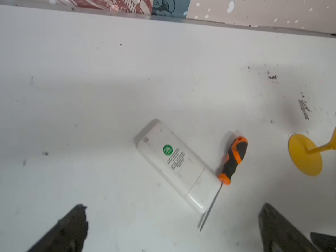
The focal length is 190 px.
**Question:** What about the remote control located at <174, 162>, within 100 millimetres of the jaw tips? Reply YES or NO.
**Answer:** NO

